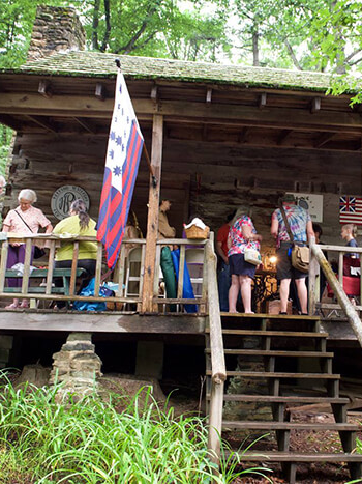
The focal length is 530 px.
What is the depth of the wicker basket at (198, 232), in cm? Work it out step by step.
Edge pixels: (184, 232), (209, 233)
Actual span ≈ 30.5 cm
Span in pixels = √((209 − 184)² + (233 − 232)²) = 25 px
Depth = focal length × actual span / span in pixels = 530 × 30.5 / 25 = 646.6 cm
